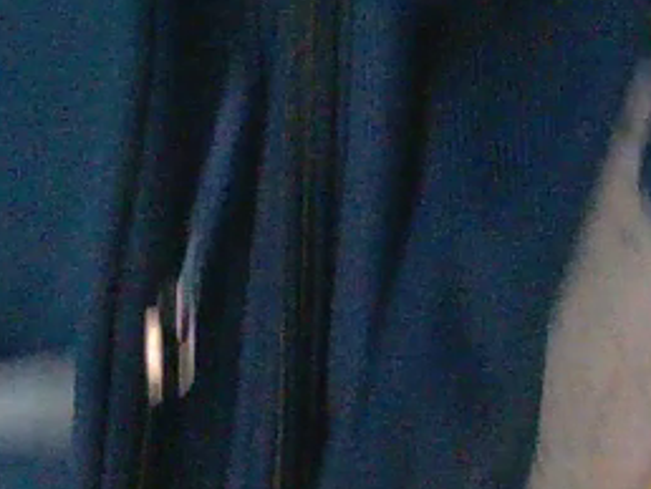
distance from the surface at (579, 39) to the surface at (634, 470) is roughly 8.4cm
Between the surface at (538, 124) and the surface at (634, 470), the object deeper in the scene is the surface at (634, 470).
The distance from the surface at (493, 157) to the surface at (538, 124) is 0.8cm.
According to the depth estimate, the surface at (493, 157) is 15.1cm from the camera.
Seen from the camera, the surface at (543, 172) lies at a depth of 15.2cm.
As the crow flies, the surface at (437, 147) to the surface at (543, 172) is 1.6cm.
